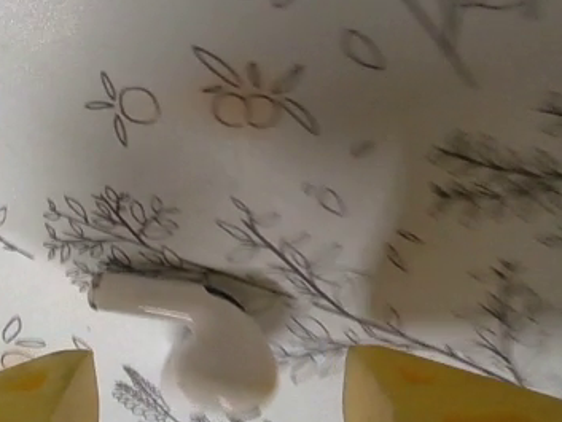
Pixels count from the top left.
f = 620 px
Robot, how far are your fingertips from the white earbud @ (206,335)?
0.009 m.
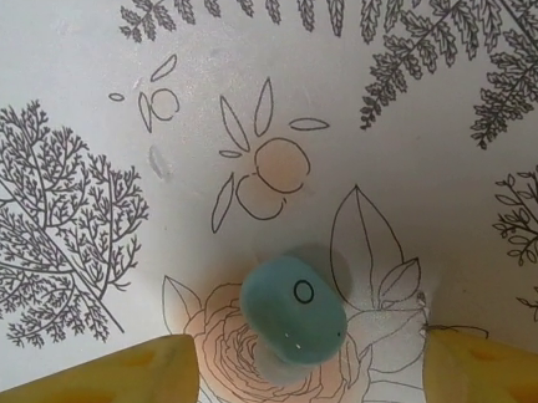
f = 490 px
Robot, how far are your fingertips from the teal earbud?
0.012 m.
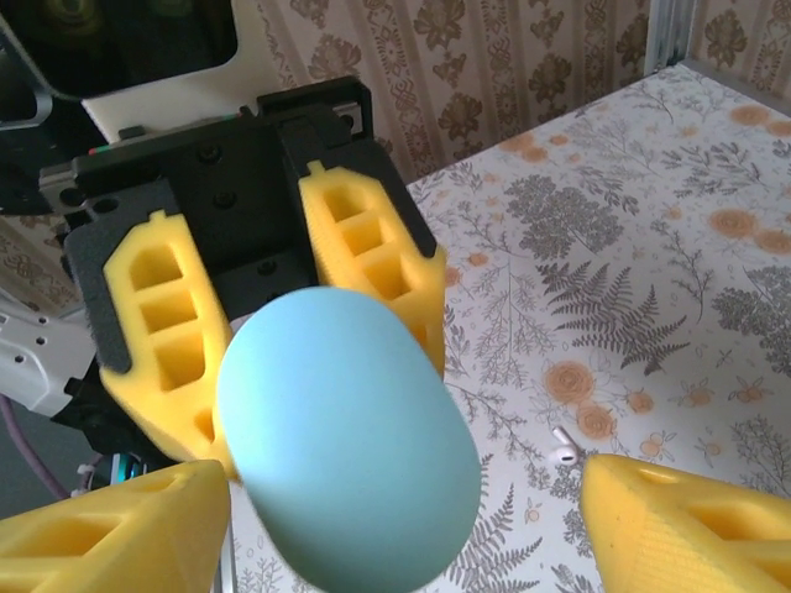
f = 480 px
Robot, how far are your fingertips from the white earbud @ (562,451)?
0.318 m.
